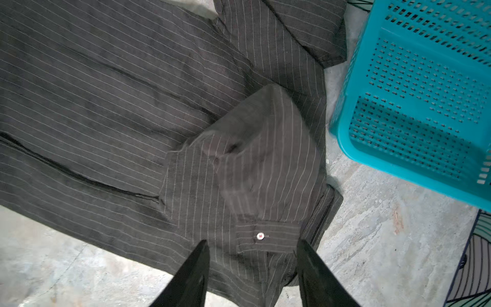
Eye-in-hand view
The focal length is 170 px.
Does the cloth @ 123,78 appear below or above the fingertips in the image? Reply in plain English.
In the image, the cloth @ 123,78 is above the fingertips.
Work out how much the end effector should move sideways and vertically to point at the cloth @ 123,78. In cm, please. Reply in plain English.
It needs 19.5 centimetres left and 6.2 centimetres up.
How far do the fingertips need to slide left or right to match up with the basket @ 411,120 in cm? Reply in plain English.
It's 28.8 centimetres right.
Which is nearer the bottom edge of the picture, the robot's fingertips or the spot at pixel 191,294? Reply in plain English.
The spot at pixel 191,294 is closer to the bottom edge than the robot's fingertips.
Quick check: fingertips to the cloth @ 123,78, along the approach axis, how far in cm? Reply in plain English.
The cloth @ 123,78: 23.0 centimetres.
